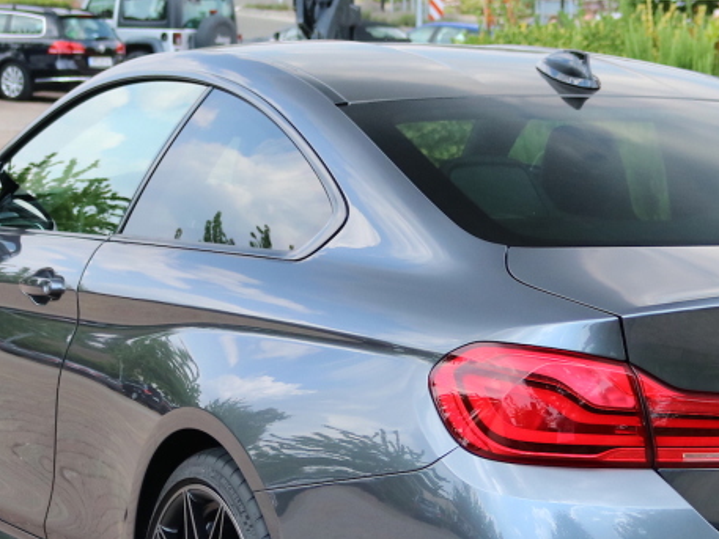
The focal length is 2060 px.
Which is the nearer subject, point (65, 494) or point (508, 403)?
point (508, 403)

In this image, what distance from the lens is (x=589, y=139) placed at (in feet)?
14.0

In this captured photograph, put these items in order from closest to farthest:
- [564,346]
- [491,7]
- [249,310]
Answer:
[564,346] → [249,310] → [491,7]

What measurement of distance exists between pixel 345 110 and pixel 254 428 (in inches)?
30.3

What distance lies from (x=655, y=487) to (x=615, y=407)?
0.48ft

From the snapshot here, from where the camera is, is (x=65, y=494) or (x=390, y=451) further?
(x=65, y=494)

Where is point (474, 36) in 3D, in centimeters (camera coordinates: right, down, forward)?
(93, -187, 1664)

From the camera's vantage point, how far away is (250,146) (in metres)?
4.43

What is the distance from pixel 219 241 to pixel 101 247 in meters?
0.46

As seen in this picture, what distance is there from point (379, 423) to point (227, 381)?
49 centimetres

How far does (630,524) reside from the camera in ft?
10.8

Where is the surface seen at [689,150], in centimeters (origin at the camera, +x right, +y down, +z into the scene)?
(70, -25, 433)

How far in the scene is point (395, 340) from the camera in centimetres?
365

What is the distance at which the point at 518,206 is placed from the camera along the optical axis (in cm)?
392

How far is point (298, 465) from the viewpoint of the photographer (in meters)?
3.73

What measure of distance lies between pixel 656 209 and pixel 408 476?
33.6 inches

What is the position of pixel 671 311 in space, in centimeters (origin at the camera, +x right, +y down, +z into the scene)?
(51, 7, 336)

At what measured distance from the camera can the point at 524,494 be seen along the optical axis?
11.0 ft

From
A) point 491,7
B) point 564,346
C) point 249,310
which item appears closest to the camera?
point 564,346

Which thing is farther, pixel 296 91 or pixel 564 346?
pixel 296 91

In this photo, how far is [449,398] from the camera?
3473mm

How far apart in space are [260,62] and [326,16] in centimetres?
906

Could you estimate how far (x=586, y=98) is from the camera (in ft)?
14.8
